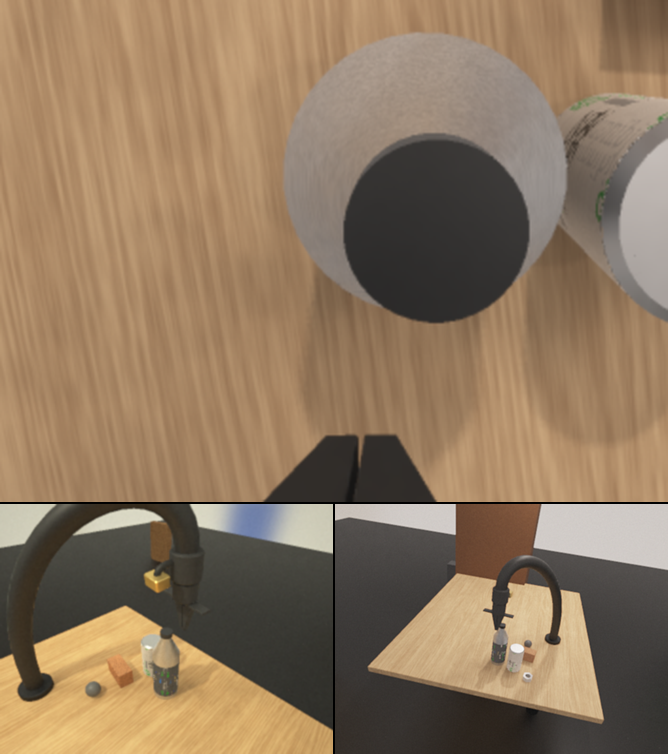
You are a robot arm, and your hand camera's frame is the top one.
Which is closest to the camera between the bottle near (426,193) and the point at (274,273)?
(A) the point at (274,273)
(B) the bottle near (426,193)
(B)
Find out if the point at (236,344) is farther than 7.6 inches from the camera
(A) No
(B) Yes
(B)
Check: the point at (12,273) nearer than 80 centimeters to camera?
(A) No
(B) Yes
(B)
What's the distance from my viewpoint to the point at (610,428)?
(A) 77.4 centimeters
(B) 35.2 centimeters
(B)
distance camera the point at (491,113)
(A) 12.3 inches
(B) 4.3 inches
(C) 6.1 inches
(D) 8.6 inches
(C)
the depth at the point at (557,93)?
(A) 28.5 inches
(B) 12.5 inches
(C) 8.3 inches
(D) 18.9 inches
(B)
